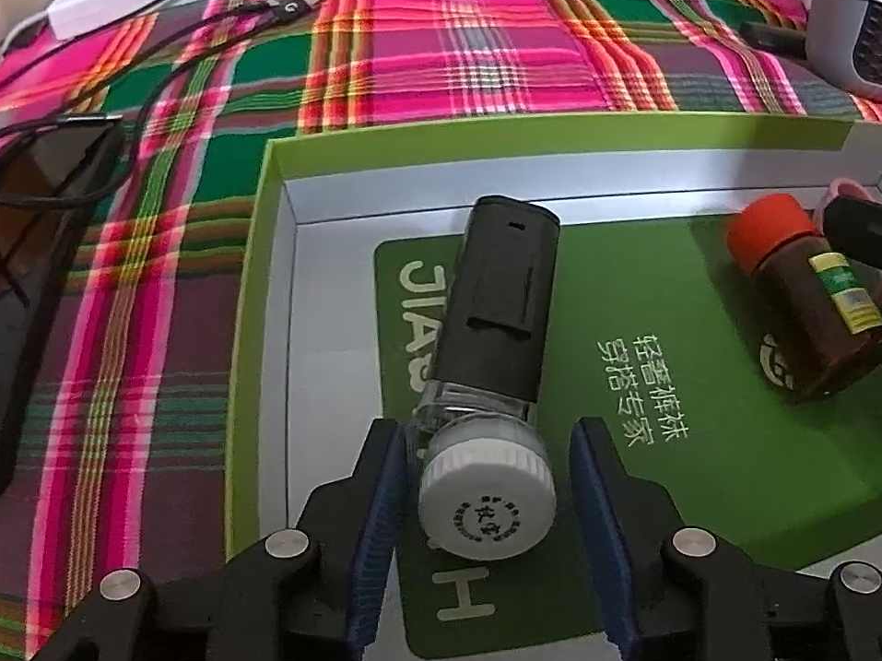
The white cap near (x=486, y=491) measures 2.5 centimeters across.
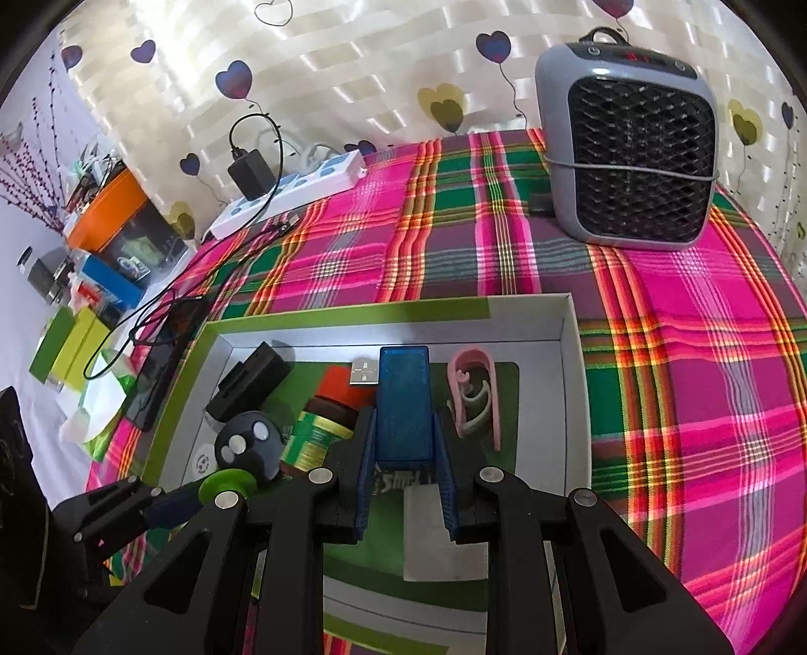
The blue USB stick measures 2.1 centimeters across.
